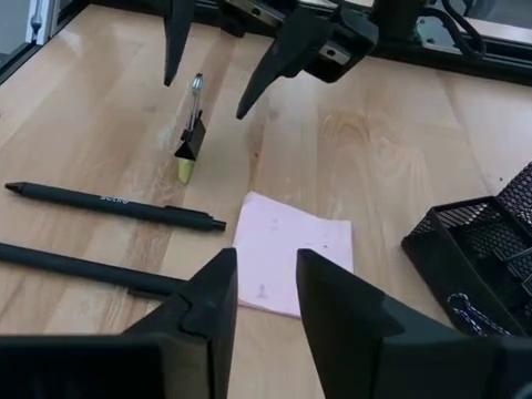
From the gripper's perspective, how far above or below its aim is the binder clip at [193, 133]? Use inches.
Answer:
up: 0.5
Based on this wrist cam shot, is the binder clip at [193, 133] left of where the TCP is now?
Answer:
Yes.
